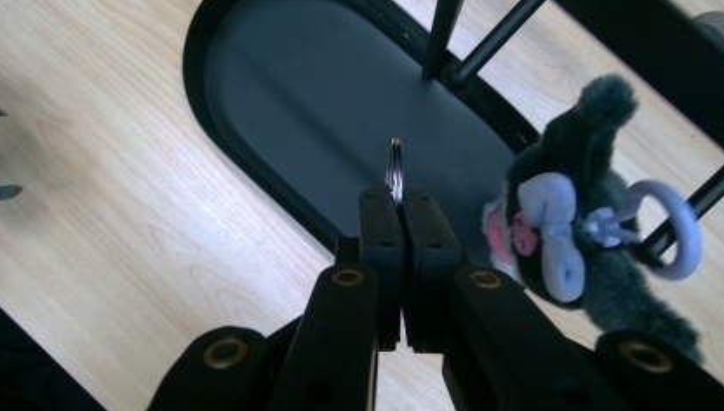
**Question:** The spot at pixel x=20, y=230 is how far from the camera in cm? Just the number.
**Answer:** 31.2

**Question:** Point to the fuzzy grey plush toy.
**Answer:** x=575, y=246

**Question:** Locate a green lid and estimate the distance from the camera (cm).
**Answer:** Not visible

